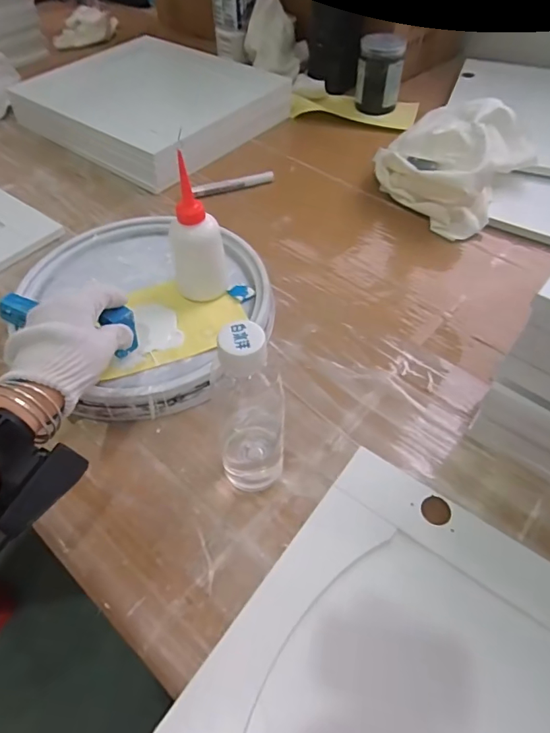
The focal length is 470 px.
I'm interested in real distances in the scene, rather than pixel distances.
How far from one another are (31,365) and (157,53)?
819mm

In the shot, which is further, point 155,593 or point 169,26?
point 169,26

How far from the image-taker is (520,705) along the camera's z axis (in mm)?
328

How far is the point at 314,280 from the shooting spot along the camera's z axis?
61.5 centimetres

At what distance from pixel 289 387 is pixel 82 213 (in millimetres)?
444

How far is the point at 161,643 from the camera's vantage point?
36.8 centimetres

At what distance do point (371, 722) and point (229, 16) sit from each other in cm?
113.9

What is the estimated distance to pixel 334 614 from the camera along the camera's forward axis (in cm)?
36.7

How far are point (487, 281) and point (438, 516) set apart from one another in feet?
1.126

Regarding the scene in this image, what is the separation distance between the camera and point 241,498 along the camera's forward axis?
439 millimetres

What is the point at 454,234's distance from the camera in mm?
653

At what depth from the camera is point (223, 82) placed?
3.090 ft

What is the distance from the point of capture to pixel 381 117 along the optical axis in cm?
89.2

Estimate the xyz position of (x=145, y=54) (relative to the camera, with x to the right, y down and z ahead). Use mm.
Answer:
(-250, -602, 914)

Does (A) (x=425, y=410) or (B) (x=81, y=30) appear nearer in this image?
(A) (x=425, y=410)

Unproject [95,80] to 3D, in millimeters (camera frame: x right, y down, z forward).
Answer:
(-342, -544, 902)

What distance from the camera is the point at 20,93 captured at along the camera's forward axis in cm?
84.1

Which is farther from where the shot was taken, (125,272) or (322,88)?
(322,88)

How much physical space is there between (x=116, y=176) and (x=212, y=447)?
516 millimetres

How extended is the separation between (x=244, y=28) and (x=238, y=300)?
727 millimetres

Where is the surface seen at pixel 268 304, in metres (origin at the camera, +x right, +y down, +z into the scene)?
(-0.007, -0.072, 0.545)

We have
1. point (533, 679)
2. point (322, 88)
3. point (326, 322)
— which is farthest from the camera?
point (322, 88)

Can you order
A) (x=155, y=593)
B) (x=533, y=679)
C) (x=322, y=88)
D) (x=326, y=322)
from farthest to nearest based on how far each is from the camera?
(x=322, y=88) → (x=326, y=322) → (x=155, y=593) → (x=533, y=679)
